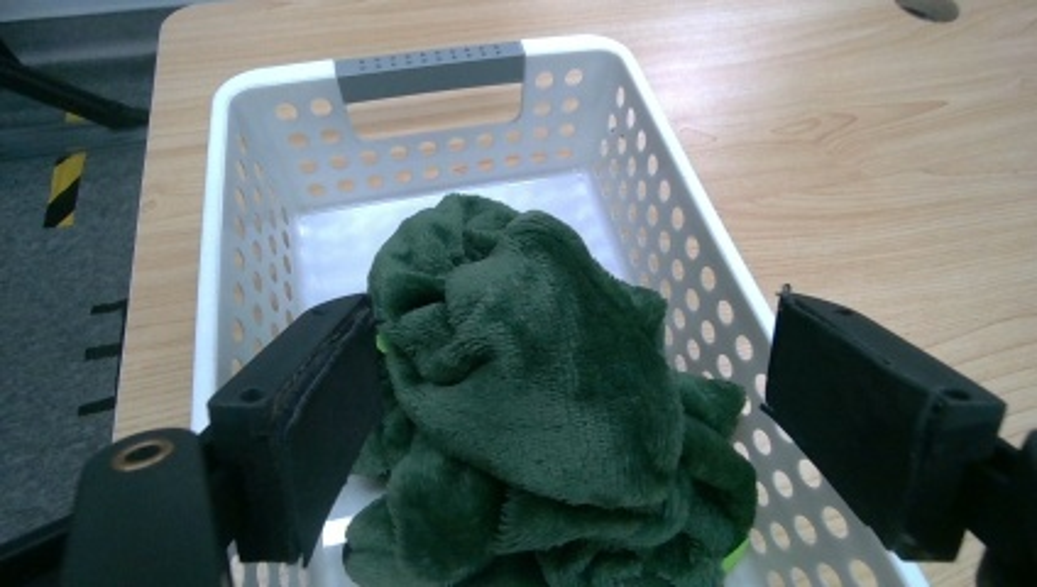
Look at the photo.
[request] Judging by depth from the camera, is the crumpled dark green cloth near (539, 404) farther or closer than the grey handle? Format: JSON
[reply] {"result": "closer"}
[request] Should the grey handle go down or up in the frame in order to reach the crumpled dark green cloth near (539, 404)? Format: JSON
[reply] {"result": "down"}
[request] Is the grey handle too wide for a parallel gripper with a 3 cm stroke? Format: JSON
[reply] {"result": false}
